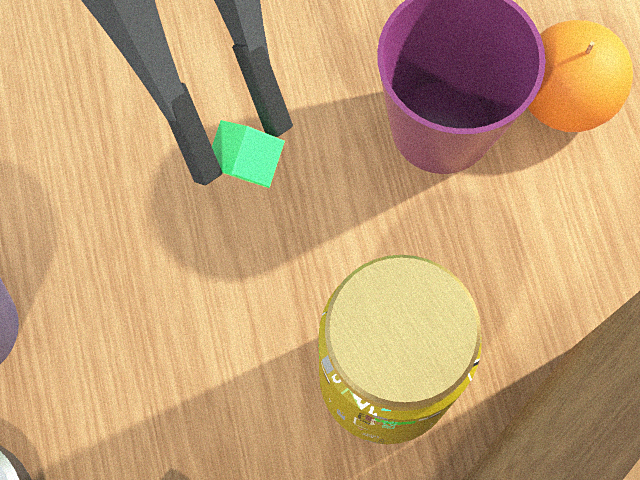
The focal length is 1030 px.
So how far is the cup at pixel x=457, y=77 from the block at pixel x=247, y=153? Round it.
roughly 10 inches
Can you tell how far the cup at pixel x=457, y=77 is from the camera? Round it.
roughly 24 inches
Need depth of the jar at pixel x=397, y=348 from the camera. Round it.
roughly 18 inches
